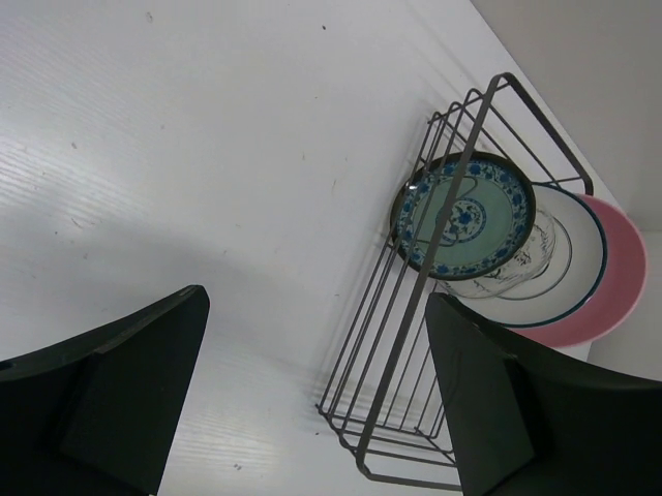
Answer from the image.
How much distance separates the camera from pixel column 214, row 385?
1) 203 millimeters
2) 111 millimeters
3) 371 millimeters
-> 3
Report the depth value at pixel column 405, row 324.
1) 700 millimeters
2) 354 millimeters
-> 2
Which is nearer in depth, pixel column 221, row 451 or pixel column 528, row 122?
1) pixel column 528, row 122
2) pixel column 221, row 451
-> 2
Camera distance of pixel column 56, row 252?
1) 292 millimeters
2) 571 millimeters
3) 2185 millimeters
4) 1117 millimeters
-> 1
